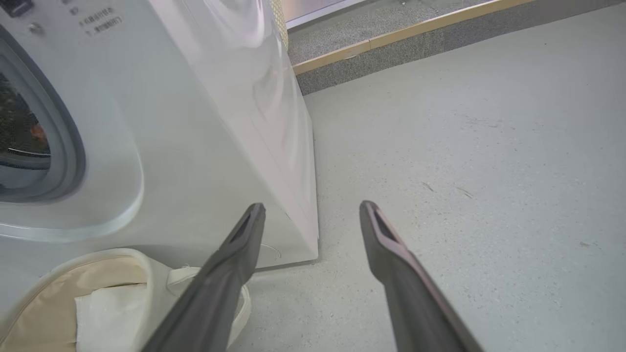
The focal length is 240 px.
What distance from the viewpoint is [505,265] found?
1.255 ft

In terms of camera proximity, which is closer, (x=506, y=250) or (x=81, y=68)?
(x=81, y=68)

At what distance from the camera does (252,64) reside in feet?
1.062

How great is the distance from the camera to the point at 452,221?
0.454 m

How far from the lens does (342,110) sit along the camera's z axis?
0.795 m

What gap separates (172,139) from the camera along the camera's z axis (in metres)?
0.228

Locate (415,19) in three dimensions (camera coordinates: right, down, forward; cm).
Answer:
(34.7, -52.2, 79.0)

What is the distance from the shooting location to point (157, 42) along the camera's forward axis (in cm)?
16.5

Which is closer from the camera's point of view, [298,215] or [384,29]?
[298,215]

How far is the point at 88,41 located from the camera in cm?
15.9

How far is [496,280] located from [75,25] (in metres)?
0.566

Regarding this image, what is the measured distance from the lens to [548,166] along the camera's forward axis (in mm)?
465

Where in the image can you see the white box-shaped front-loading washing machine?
(205,122)

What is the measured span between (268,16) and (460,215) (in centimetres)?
53.9

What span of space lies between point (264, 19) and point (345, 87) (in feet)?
1.614

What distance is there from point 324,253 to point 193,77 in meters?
0.399

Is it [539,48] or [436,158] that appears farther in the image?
[539,48]

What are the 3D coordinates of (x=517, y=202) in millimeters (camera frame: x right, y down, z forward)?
(385, 49, 441)
